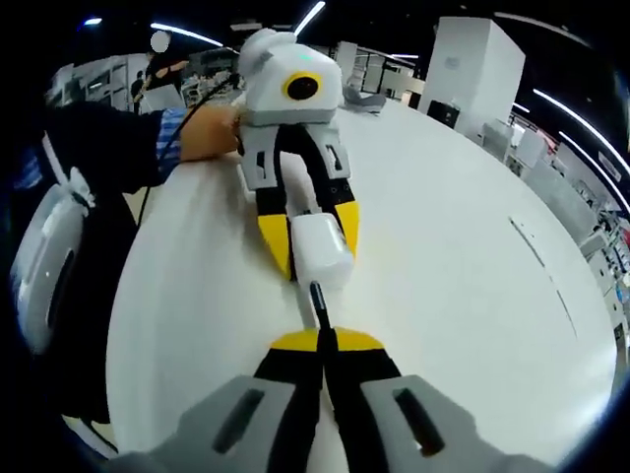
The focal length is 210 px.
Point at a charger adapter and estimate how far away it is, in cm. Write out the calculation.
Position in the image: (320, 251)
Endpoints: (317, 213), (327, 289)
Apparent size = sqrt((327 - 317)^2 + (289 - 213)^2) = 77 px
Physical size: about 5.3 cm
Depth = focal length * physical size / apparent size = 210 * 5.3 / 77 = 14.5 cm
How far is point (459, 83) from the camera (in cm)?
181.2
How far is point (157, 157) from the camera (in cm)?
20.8
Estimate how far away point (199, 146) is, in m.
0.245
